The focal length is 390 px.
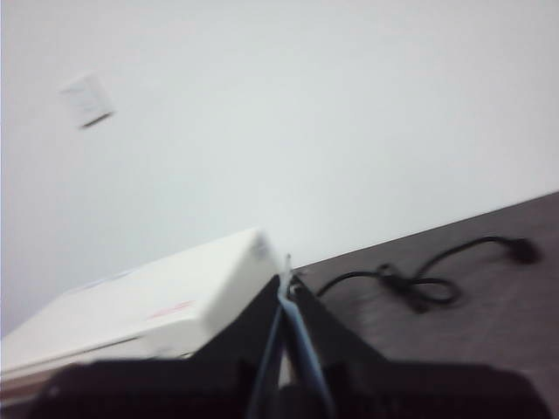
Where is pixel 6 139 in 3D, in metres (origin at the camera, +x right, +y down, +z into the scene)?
(-0.614, -0.152, 0.866)

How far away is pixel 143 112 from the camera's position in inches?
31.15

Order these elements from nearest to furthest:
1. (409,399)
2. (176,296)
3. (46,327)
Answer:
1. (409,399)
2. (176,296)
3. (46,327)

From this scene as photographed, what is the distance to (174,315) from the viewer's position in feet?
1.15

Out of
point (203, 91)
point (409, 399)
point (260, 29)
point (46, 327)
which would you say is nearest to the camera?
point (409, 399)

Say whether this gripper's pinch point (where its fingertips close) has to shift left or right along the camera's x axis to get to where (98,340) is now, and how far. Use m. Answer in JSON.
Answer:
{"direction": "left", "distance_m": 0.173}

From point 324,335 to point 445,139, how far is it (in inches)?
27.44

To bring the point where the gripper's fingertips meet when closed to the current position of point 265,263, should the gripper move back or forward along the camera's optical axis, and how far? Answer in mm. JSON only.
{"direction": "forward", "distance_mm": 365}

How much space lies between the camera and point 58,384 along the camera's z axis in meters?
0.05

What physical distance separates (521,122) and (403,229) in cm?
27.5

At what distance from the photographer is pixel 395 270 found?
607mm

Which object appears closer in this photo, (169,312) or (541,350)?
(169,312)

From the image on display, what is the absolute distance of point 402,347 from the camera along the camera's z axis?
0.50m

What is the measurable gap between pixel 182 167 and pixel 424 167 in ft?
1.58

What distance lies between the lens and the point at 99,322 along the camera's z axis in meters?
0.41

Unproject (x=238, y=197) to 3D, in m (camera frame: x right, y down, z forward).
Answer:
(-0.100, -0.022, 0.825)

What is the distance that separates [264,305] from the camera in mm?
103

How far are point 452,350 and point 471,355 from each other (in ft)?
0.07

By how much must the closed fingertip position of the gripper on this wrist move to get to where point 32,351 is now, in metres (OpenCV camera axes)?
(-0.263, 0.123, 0.276)

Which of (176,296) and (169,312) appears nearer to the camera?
(169,312)

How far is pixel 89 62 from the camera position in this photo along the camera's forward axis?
30.54 inches

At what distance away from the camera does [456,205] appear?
0.75 m

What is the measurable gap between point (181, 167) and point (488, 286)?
1.971 feet

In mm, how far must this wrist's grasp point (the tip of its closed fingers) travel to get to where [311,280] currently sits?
662

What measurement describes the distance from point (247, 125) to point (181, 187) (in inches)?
7.95

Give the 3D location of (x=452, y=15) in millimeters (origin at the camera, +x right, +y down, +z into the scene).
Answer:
(268, -314, 642)

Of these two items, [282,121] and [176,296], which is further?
[282,121]
